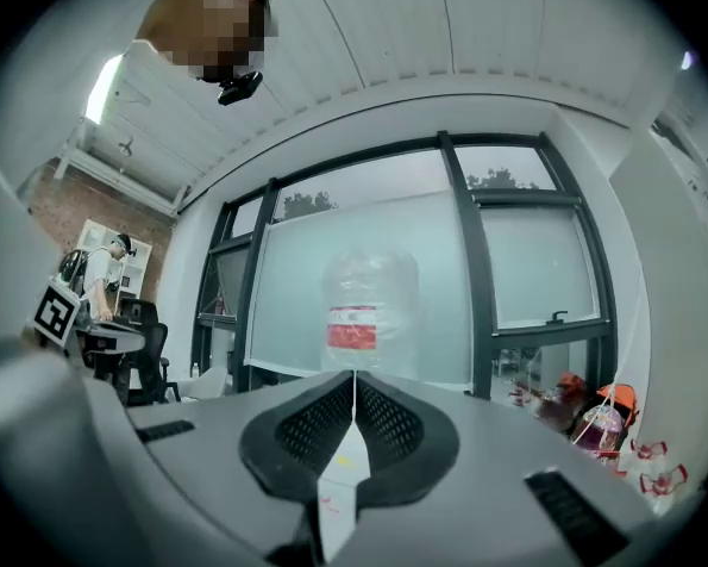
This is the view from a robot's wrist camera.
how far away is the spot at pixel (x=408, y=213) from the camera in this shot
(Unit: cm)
around 109.4 centimeters
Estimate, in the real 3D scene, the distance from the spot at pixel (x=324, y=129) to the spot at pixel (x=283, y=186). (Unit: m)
around 0.745 meters
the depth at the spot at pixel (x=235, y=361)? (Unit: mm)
around 1237 millimeters
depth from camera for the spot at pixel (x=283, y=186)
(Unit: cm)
around 170.2 centimeters
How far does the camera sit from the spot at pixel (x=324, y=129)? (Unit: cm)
around 119.5 centimeters
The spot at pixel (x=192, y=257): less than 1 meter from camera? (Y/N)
N
